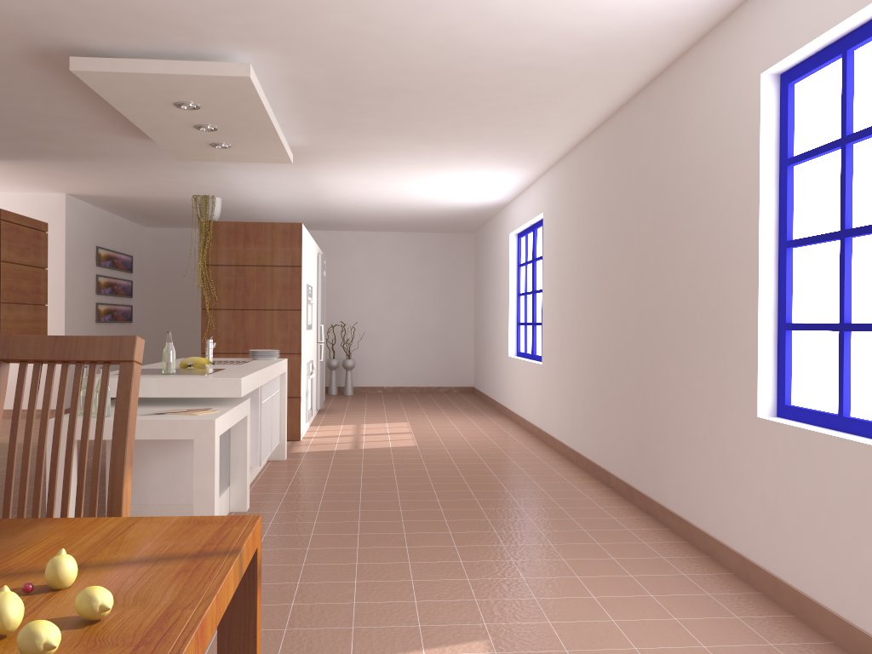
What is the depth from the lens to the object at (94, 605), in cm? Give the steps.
Edges: (75, 602), (113, 602)
Real size parallel to the image plane ~ 4.6 cm
Apparent size = 113 - 75 = 38 px
Focal length ~ 760 px
Distance from the camera = focal length * real size / apparent size = 760 * 4.6 / 38 = 92.0 cm
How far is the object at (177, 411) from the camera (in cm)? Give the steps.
Edges: (146, 415), (217, 410)
Real size parallel to the image plane ~ 34.5 cm
Apparent size = sqrt((217 - 146)**2 + (415 - 410)**2) = 71 px
Distance from the camera = focal length * real size / apparent size = 760 * 34.5 / 71 = 369.3 cm
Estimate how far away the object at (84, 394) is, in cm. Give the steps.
Edges: (87, 366), (81, 415)
Real size parallel to the image plane ~ 23.8 cm
Apparent size = sqrt((87 - 81)**2 + (415 - 366)**2) = 49 px
Distance from the camera = focal length * real size / apparent size = 760 * 23.8 / 49 = 369.1 cm
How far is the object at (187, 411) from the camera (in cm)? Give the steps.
Edges: (157, 414), (218, 410)
Real size parallel to the image plane ~ 29.8 cm
Apparent size = sqrt((218 - 157)**2 + (414 - 410)**2) = 61 px
Distance from the camera = focal length * real size / apparent size = 760 * 29.8 / 61 = 371.3 cm
